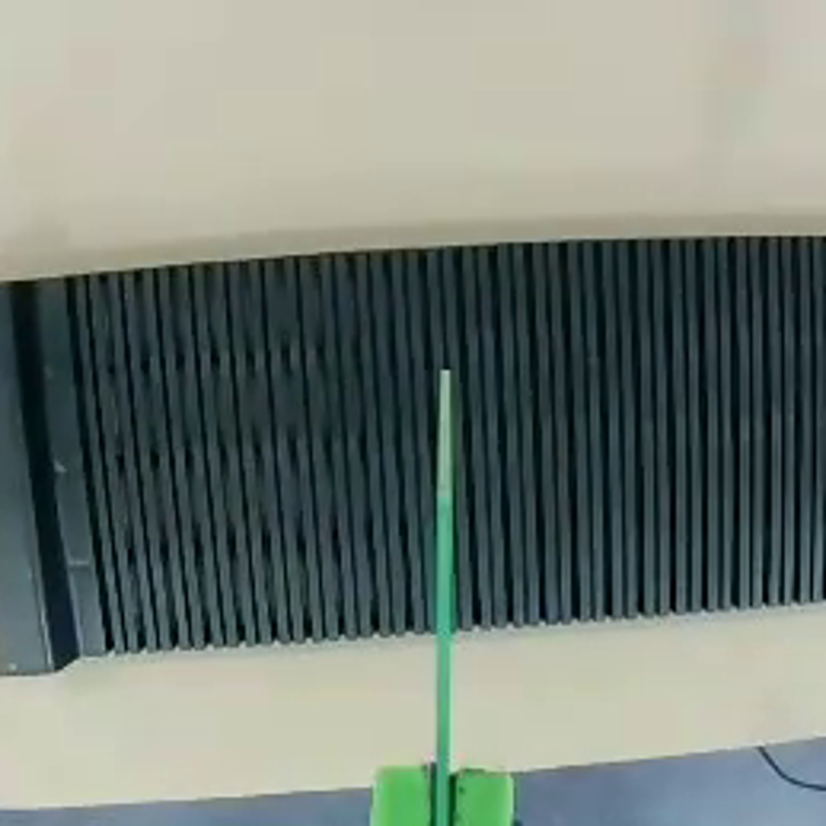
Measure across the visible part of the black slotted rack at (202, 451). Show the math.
Physical span ≈ 17.5 cm
Opposite edges: (469, 247), (499, 626)
Apparent span = √((499 - 469)² + (626 - 247)²) = 380 px
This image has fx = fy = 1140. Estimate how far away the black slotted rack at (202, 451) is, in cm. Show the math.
Distance from the camera = focal length × physical span / apparent span = 1140 × 17.5 / 380 = 52.5 cm
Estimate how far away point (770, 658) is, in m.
0.56
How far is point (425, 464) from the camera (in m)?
0.52
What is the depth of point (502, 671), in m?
0.56
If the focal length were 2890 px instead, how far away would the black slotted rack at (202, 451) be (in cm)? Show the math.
Distance from the camera = focal length × physical span / apparent span = 2890 × 17.5 / 380 = 133.1 cm
